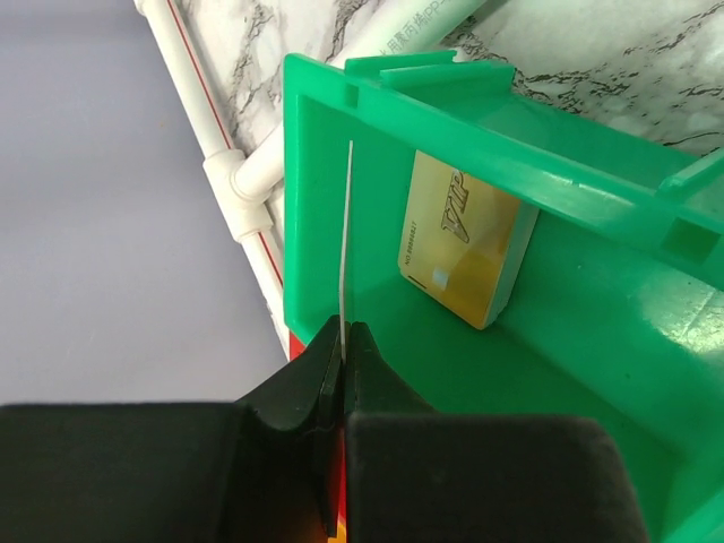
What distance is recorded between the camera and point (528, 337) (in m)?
0.200

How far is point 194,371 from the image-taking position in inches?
17.74

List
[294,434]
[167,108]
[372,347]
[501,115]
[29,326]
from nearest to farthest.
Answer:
1. [294,434]
2. [372,347]
3. [501,115]
4. [29,326]
5. [167,108]

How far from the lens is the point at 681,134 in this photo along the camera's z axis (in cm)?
13.4

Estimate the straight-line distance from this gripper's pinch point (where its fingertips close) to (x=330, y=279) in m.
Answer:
0.058

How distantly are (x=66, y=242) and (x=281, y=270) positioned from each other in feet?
0.682

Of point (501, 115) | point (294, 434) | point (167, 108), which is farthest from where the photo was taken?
point (167, 108)

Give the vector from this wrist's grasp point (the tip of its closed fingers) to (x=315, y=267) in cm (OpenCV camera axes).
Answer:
(-1.5, -2.3, 4.4)

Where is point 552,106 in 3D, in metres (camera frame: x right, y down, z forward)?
(0.068, -0.062, 0.159)

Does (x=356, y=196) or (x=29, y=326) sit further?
(x=29, y=326)

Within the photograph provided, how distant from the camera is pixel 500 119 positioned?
13.4cm

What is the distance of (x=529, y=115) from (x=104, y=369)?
0.418 m

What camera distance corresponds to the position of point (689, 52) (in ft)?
0.413

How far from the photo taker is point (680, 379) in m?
0.157

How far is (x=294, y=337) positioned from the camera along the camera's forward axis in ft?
0.715

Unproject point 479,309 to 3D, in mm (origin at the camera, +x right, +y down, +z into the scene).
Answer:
(50, 14, 196)

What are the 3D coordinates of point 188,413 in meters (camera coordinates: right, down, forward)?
(-0.013, 0.010, 0.033)

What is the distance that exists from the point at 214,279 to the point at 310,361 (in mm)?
395

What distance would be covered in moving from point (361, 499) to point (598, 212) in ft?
0.248

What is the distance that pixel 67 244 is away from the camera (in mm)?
395

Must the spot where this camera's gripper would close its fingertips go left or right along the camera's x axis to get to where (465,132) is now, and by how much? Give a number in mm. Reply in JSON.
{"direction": "right", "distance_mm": 29}

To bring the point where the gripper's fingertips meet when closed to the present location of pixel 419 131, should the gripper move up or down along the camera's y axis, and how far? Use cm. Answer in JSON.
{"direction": "up", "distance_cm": 5.5}

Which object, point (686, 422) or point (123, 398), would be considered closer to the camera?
point (686, 422)

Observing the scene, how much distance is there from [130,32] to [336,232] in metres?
0.399

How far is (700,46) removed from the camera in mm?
124

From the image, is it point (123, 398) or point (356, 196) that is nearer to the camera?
point (356, 196)

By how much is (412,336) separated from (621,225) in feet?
0.422
